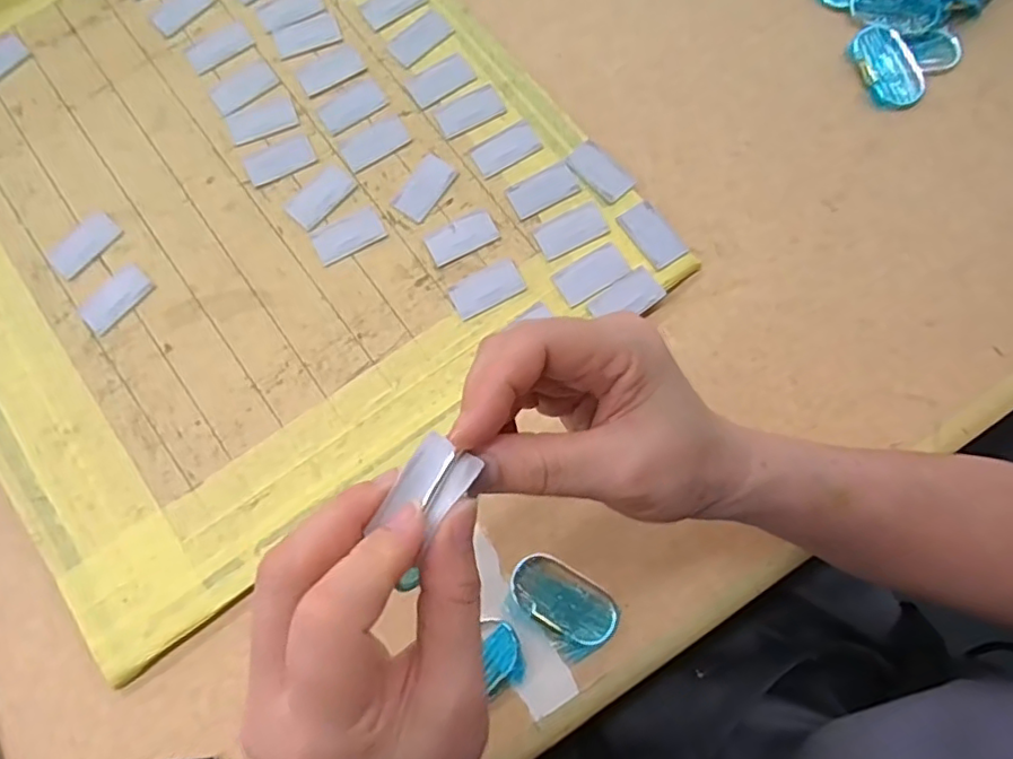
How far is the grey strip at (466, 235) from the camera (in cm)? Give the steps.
Edges: (429, 253), (493, 221)
True size ≈ 4.3 cm
Size in pixels = √((493 − 429)² + (253 − 221)²) = 72 px
Focal length ≈ 650 px
Distance from the camera = focal length × true size / size in pixels = 650 × 4.3 / 72 = 38.8 cm
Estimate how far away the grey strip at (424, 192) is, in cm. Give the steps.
Edges: (443, 160), (404, 215)
True size ≈ 4.2 cm
Size in pixels = √((443 − 404)² + (215 − 160)²) = 67 px
Distance from the camera = focal length × true size / size in pixels = 650 × 4.2 / 67 = 40.7 cm
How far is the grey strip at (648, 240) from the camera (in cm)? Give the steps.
Edges: (630, 208), (674, 261)
True size ≈ 4.1 cm
Size in pixels = √((674 − 630)² + (261 − 208)²) = 69 px
Distance from the camera = focal length × true size / size in pixels = 650 × 4.1 / 69 = 38.6 cm
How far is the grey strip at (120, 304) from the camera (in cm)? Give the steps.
Edges: (86, 324), (143, 272)
True size ≈ 4.5 cm
Size in pixels = √((143 − 86)² + (324 − 272)²) = 77 px
Distance from the camera = focal length × true size / size in pixels = 650 × 4.5 / 77 = 38.0 cm
